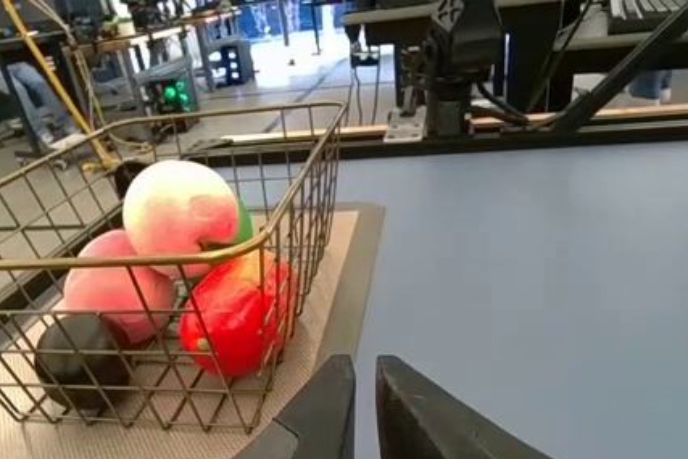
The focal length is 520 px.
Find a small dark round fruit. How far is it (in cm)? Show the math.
Position in the image: (82, 332)
Endpoints: (82, 314), (82, 409)
Size in pixels = 409 - 314 = 95 px
Actual size ≈ 5.9 cm
Distance = focal length × actual size / size in pixels = 520 × 5.9 / 95 = 32.3 cm
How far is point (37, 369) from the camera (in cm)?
32.0
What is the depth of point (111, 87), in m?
4.494
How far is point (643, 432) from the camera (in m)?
0.271
